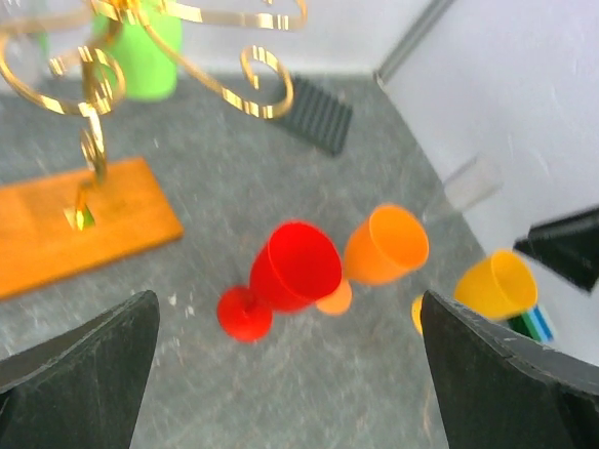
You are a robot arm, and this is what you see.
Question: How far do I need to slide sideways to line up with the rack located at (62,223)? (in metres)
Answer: 0.260 m left

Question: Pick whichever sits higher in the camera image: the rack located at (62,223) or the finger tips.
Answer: the rack located at (62,223)

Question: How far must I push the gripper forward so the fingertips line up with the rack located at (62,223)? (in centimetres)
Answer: 25.3 cm

